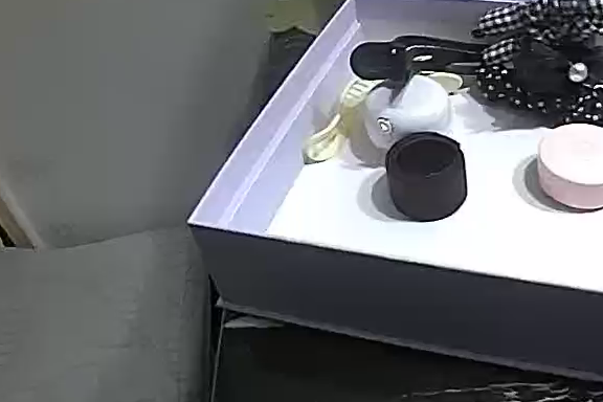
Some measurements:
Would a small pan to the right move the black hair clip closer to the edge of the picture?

No.

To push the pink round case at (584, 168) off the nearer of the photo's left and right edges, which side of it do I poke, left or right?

Left.

